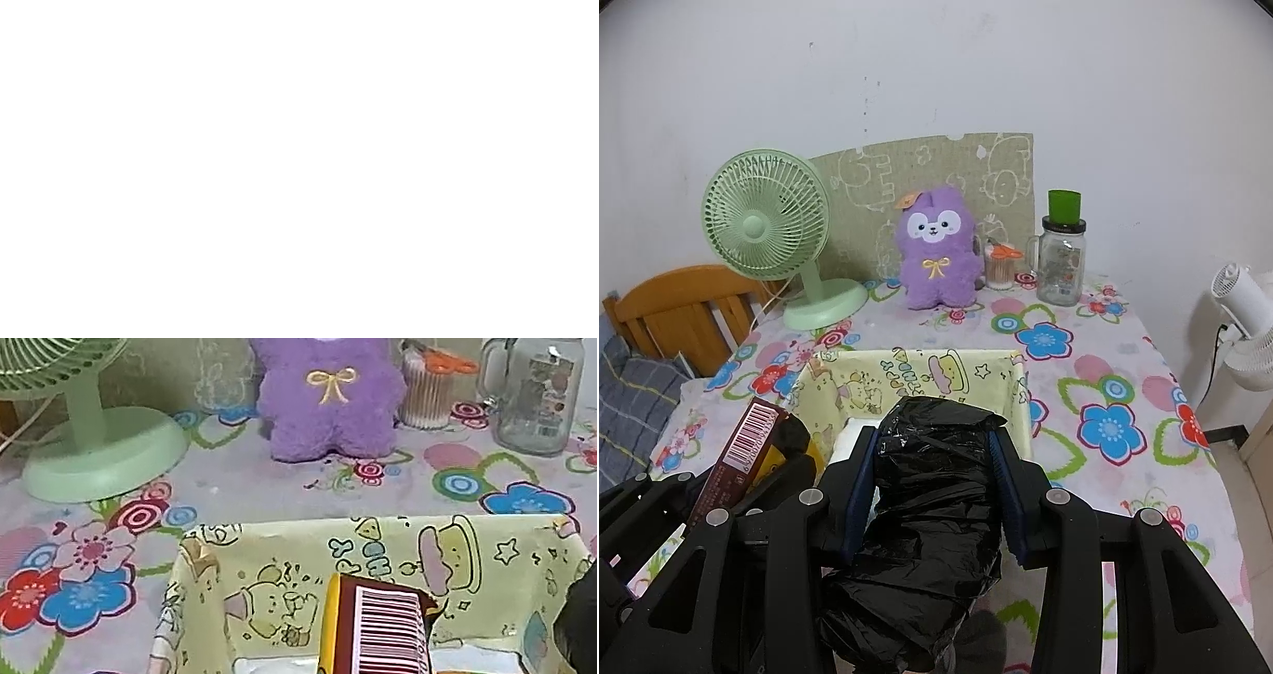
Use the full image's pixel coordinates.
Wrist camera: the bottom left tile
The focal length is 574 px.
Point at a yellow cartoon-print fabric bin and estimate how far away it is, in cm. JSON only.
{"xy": [206, 610], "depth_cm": 26.7}
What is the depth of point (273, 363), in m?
0.509
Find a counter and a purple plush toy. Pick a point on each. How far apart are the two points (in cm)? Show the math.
Counter: pixel (0, 555), depth ≈ 40.7 cm
Purple plush toy: pixel (329, 355), depth ≈ 49.3 cm
Gap in the image plane ≈ 32.4 cm
Depth gap = 49.3 - 40.7 = 8.6 cm
Distance = √(gap in the image plane² + depth gap²) = √(32.4² + 8.6²) = 33.5 cm
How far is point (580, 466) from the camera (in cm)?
53.7
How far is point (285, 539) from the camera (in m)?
0.273
